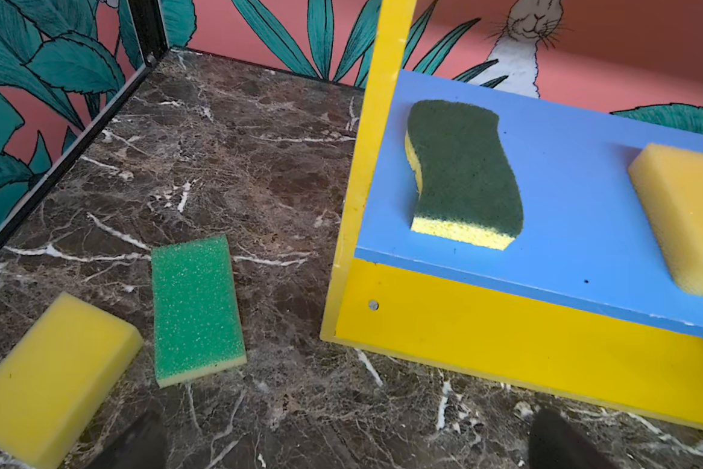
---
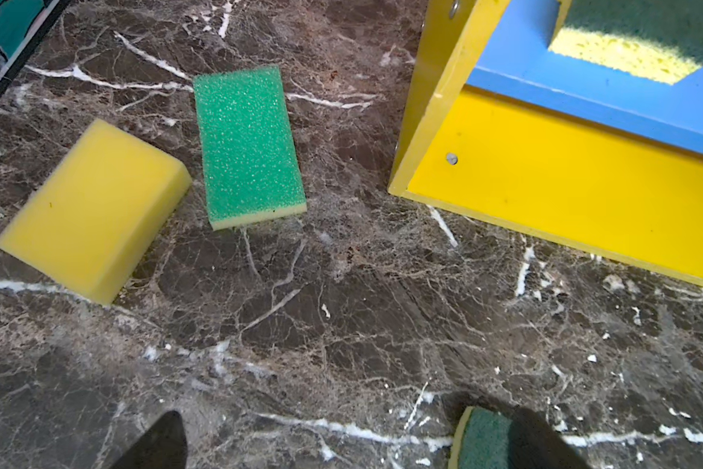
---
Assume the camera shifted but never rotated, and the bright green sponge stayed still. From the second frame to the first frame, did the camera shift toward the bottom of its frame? no
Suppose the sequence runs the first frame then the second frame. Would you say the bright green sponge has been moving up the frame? yes
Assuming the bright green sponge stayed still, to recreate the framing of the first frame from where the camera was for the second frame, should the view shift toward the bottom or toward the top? toward the top
